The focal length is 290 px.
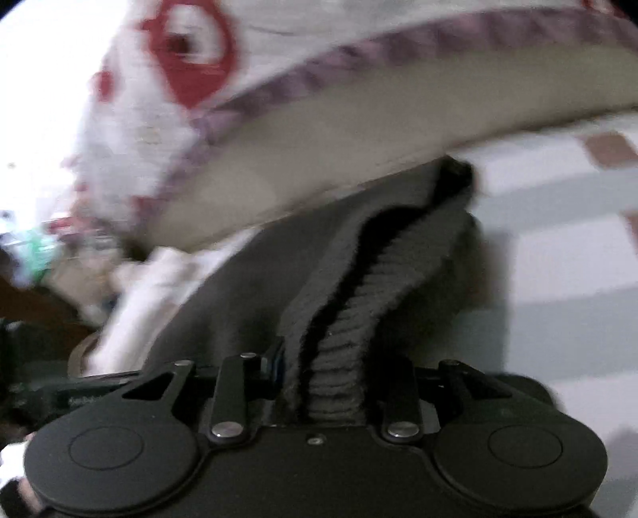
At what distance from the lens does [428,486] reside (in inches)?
1.54

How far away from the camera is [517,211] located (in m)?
0.227

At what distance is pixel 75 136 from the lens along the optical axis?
65.1 cm

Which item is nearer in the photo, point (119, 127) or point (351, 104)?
point (351, 104)

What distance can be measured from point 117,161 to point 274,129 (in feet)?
1.607

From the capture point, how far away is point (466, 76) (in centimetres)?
25.6

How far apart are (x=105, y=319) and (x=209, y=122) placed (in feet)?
2.851

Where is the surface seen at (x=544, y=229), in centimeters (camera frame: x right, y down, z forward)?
(19.7, -3.9, 19.7)

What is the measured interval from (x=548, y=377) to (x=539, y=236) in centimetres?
12.2

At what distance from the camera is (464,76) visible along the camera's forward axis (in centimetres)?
25.8

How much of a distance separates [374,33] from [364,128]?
0.144 m

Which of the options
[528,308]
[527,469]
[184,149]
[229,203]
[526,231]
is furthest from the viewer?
[229,203]

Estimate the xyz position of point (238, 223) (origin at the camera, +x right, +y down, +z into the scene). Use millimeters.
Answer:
(-173, -115, 654)

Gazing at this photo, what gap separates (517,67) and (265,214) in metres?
0.520

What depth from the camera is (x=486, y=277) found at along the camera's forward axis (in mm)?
215

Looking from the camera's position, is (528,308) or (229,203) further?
(229,203)

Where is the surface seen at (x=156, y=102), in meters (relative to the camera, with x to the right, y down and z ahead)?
(-0.290, -0.315, 0.421)

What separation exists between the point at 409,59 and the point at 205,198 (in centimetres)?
51.0

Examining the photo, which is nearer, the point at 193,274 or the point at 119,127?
the point at 119,127

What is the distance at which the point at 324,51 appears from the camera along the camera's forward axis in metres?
0.287

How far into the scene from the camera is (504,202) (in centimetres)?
24.3

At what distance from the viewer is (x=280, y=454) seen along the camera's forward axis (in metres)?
0.049

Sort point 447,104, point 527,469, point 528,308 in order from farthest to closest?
point 447,104 → point 528,308 → point 527,469
